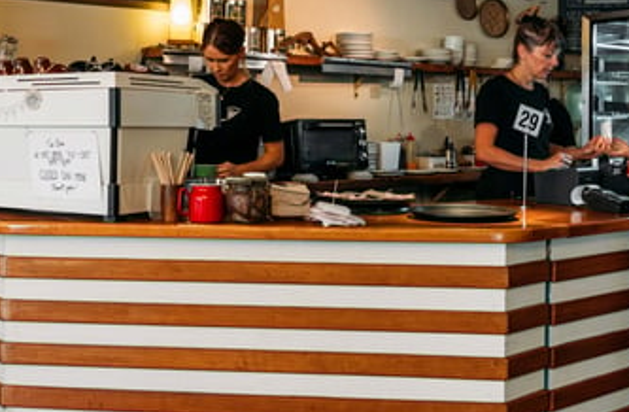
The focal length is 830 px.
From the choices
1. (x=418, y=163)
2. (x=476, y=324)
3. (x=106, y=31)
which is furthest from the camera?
(x=418, y=163)

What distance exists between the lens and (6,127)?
9.23 ft

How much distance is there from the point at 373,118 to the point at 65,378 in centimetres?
345

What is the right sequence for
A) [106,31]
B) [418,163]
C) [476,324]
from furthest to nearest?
[418,163] > [106,31] > [476,324]

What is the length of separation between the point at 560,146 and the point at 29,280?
2559 mm

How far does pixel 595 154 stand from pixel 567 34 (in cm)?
383

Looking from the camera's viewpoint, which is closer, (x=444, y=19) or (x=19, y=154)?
(x=19, y=154)

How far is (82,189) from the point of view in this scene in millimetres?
2688

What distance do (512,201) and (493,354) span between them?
131cm

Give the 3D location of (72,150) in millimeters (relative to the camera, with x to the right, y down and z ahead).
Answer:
(-800, -184, 2690)

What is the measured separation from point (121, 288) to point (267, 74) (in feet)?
7.82

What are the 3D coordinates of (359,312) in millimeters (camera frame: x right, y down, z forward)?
(140, 331, 2612)

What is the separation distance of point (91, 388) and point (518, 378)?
136cm

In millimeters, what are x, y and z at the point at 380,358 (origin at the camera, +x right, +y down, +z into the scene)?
(204, 471, 2619)

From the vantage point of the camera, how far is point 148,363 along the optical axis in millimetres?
2668

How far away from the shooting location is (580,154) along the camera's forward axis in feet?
11.0

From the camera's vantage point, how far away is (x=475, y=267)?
256cm

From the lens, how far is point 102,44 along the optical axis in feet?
14.3

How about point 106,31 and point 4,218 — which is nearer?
point 4,218

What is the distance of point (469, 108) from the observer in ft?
20.0

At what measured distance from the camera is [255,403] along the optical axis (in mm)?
2646

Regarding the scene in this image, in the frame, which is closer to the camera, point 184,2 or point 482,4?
point 184,2

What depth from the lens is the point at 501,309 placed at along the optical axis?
2.56 meters
